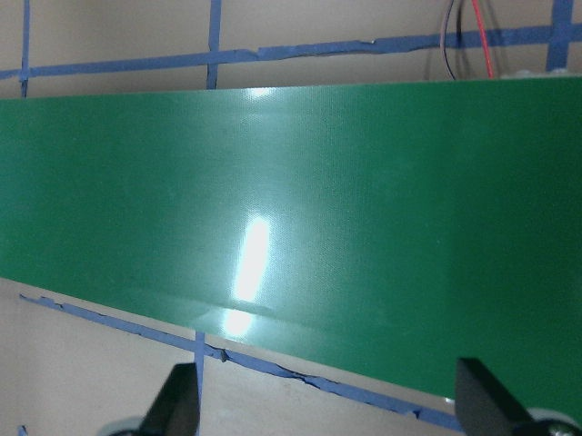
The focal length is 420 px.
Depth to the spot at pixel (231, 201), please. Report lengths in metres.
about 0.254 metres
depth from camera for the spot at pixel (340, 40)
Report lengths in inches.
about 11.3 inches
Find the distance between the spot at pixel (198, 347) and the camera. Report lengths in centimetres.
about 36.2 centimetres
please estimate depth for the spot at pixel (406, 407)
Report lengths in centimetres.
about 28.4 centimetres
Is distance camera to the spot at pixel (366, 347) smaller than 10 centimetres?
no
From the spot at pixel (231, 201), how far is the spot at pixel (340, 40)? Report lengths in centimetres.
about 13.5 centimetres
